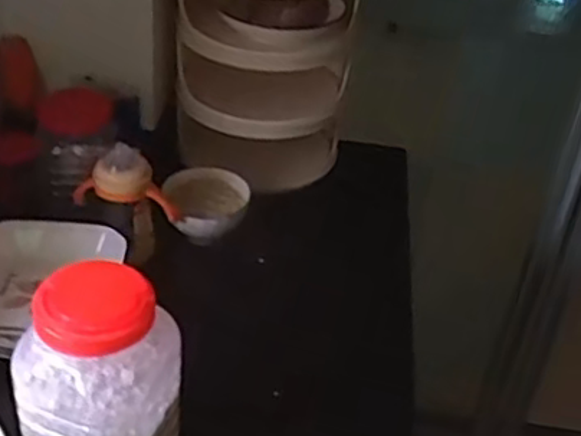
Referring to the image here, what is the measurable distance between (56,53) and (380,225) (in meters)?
0.669

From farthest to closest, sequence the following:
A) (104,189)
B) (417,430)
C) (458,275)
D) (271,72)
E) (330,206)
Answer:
1. (417,430)
2. (458,275)
3. (330,206)
4. (271,72)
5. (104,189)

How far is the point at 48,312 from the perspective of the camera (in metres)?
0.641

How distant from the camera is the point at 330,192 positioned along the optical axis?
1.425 metres

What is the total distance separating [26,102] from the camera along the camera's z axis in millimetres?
1109

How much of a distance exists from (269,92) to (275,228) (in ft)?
1.381

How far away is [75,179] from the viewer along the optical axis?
1030mm

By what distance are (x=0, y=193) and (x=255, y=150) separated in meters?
0.338

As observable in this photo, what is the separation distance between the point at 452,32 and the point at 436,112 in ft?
0.996

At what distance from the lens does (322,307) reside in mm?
1582

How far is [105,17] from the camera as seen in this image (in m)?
1.052

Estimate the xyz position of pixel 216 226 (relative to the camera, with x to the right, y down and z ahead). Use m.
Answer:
(-0.091, 0.010, 1.005)

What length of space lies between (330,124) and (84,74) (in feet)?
1.165

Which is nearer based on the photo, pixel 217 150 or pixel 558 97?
pixel 217 150

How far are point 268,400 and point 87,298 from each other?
1.033 metres

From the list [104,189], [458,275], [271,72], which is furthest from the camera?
[458,275]

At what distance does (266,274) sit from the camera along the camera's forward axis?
152.3 centimetres

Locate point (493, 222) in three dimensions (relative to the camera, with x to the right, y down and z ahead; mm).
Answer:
(385, 7, 1542)

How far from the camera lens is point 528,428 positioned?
75.61 inches

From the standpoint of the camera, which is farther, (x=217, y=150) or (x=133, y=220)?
(x=217, y=150)

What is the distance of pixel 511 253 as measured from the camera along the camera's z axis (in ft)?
5.249

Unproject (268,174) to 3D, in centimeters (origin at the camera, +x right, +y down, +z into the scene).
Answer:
(-3.2, -6.3, 117.1)

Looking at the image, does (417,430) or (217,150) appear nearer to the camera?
(217,150)
